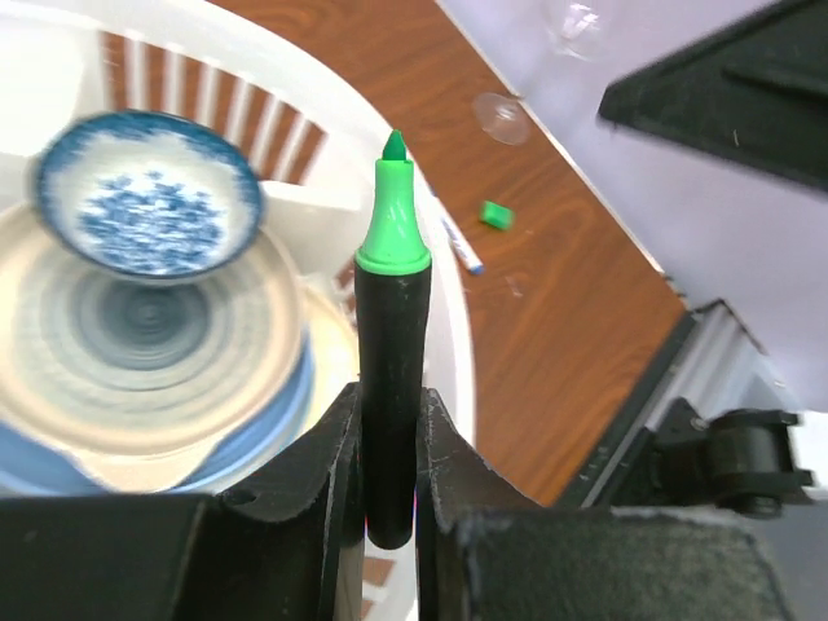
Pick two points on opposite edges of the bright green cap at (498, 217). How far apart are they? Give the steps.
Actual span: about 3.7 cm
Endpoints: (481, 210), (511, 222)
Apparent span = sqrt((511 - 481)^2 + (222 - 210)^2) = 32 px
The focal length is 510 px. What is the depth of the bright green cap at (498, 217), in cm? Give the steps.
Distance from the camera = focal length * actual span / apparent span = 510 * 3.7 / 32 = 59.0 cm
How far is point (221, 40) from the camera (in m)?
0.311
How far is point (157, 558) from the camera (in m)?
0.032
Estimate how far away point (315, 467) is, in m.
0.086
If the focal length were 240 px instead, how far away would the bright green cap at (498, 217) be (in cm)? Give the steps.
Distance from the camera = focal length * actual span / apparent span = 240 * 3.7 / 32 = 27.8 cm
